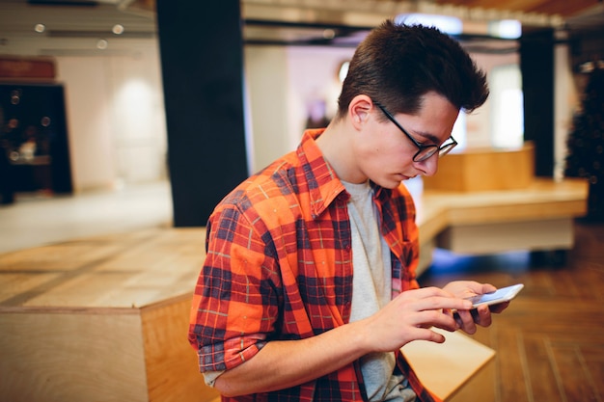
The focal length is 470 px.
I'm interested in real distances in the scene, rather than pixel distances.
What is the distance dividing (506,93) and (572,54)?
22.2 ft

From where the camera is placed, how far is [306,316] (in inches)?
36.2

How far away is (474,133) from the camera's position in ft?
35.2

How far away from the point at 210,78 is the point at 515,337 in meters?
2.31

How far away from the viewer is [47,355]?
140cm

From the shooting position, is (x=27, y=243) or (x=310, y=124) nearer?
(x=27, y=243)

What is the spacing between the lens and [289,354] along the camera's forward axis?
86 cm

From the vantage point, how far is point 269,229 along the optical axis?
88cm

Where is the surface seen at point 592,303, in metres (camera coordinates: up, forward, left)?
(-0.71, 3.30, -2.03)

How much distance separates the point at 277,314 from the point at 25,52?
12.4ft

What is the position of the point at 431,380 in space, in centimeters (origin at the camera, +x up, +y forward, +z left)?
(-58, 154, -42)

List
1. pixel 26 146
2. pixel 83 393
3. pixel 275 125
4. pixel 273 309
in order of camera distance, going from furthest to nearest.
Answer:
pixel 26 146
pixel 275 125
pixel 83 393
pixel 273 309

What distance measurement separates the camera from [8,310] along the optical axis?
4.63 feet

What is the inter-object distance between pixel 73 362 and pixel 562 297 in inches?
130

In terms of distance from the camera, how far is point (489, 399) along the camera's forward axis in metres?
1.74

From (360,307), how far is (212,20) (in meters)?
1.88

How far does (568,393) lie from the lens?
7.24 ft

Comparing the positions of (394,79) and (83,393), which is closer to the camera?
(394,79)

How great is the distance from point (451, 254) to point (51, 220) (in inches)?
164

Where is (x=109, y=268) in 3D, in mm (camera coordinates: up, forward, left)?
(-263, 1844, 750)

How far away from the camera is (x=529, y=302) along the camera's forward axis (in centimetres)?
339

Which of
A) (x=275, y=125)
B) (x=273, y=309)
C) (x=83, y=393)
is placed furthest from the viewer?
(x=275, y=125)

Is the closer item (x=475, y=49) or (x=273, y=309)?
(x=273, y=309)
